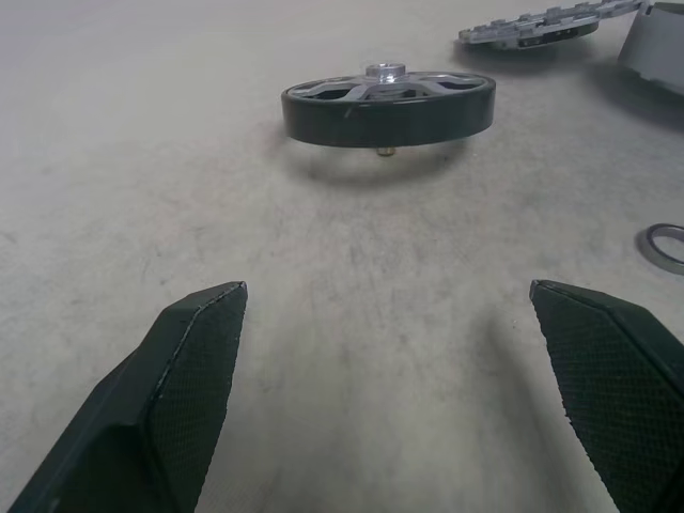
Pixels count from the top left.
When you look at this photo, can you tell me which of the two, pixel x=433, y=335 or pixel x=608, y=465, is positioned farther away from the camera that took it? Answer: pixel x=433, y=335
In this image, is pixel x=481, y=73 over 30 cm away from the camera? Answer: no
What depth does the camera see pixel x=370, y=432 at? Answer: roughly 8.8 cm
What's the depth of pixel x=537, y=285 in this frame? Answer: roughly 10.0 cm
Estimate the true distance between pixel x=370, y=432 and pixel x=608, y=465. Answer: roughly 4.3 cm
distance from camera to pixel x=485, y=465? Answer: roughly 8.1 cm
